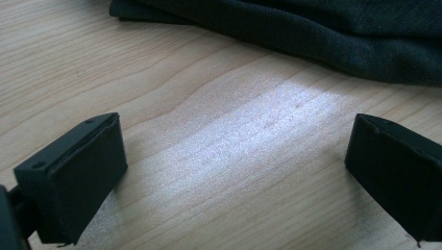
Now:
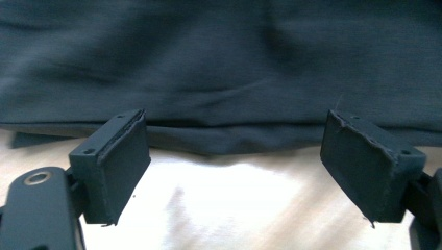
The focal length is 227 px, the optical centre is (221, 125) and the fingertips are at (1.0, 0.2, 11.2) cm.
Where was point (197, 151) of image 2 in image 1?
[335, 64]
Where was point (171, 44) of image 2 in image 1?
out of view
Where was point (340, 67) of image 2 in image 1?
out of view
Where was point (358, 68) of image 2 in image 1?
out of view
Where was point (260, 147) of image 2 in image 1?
[414, 74]
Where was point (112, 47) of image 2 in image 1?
out of view
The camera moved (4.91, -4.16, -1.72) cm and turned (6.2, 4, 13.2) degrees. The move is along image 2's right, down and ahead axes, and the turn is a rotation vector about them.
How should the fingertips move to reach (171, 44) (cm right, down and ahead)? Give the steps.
Match in image 1: out of view, so can't triangulate
Depth ≈ 12.7 cm
Right of the camera = (x - centre x) · depth / focal length = (171 - 221) · 12.7 / 227 = -2.8 cm
Down from the camera = (y - centre y) · depth / focal length = (44 - 125) · 12.7 / 227 = -4.5 cm
Offset = (right, down, depth) - fingertips = (-2.8, -4.5, 12.7) - (1.0, 0.2, 11.2) = (-3.8, -4.7, 1.5) cm
Would the fingertips close on that exact spot? no
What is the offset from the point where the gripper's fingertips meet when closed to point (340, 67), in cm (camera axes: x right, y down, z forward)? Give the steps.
Match in image 1: out of view, so can't triangulate
Depth ≈ 12.1 cm
Right of the camera = (x - centre x) · depth / focal length = (340 - 221) · 12.1 / 227 = 6.3 cm
Down from the camera = (y - centre y) · depth / focal length = (67 - 125) · 12.1 / 227 = -3.1 cm
Offset = (right, down, depth) - fingertips = (6.3, -3.1, 12.1) - (1.0, 0.2, 11.2) = (5.3, -3.3, 0.9) cm
Would the fingertips close on that exact spot? no
